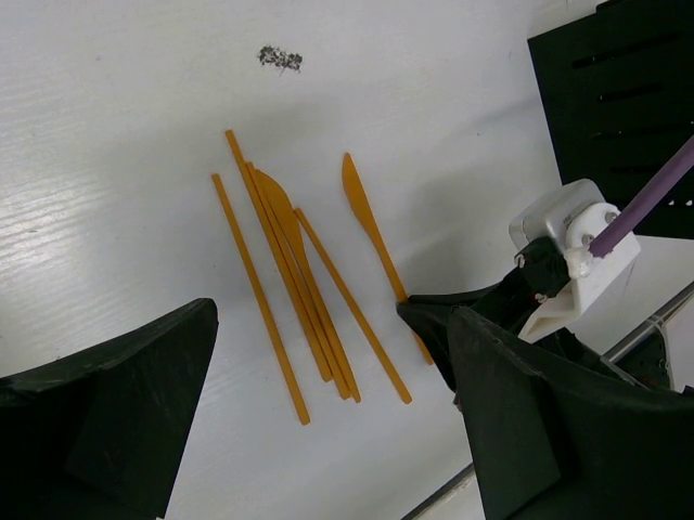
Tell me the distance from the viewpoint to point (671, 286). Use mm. The camera is 534 mm from point (671, 286).
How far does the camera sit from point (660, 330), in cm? 52.0 cm, roughly.
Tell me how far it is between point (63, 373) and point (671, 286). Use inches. Estimated: 25.6 in.
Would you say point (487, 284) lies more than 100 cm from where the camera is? nope
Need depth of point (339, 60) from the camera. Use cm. Close to 29.1 cm.
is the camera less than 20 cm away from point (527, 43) nope
